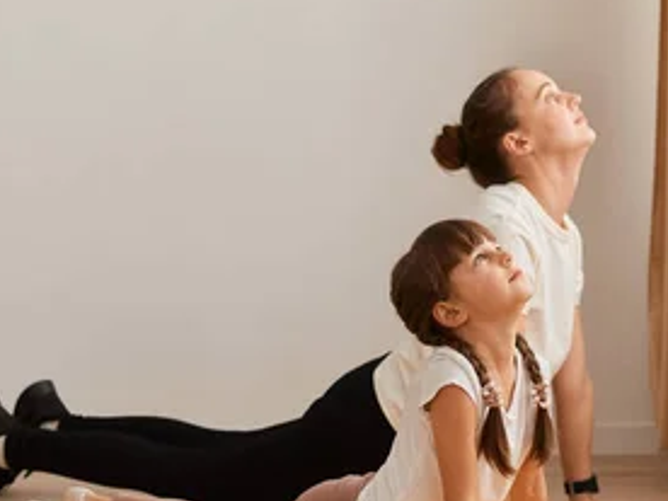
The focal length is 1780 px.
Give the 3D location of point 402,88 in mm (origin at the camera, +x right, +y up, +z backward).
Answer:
(149, 352, -3889)

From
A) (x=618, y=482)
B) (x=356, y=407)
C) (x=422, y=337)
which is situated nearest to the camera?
(x=422, y=337)

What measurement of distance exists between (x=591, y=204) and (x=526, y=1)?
467 millimetres

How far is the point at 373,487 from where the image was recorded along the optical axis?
94.7 inches

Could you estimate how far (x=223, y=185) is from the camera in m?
3.85

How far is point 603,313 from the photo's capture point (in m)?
3.97

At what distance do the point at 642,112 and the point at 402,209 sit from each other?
0.57 meters

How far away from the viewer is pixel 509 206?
9.43ft

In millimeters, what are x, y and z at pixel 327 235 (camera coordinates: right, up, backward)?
(-13, 31, -3880)

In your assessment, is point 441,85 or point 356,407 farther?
point 441,85

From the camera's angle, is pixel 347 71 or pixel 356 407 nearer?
pixel 356 407

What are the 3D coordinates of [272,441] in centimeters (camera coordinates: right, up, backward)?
(-10, -32, -300)

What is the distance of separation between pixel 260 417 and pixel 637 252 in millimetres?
909

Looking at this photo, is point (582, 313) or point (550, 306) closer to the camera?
point (550, 306)

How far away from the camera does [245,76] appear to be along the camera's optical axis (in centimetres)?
385

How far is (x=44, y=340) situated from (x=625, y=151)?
133 centimetres

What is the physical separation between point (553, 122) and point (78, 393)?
4.52 feet

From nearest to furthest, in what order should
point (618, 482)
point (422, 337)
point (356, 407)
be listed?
1. point (422, 337)
2. point (356, 407)
3. point (618, 482)

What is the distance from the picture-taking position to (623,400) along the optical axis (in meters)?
3.99

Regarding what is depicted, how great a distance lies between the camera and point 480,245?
7.70 ft

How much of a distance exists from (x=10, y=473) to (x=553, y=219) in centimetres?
116

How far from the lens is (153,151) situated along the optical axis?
3825 millimetres

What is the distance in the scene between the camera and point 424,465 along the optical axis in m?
2.34
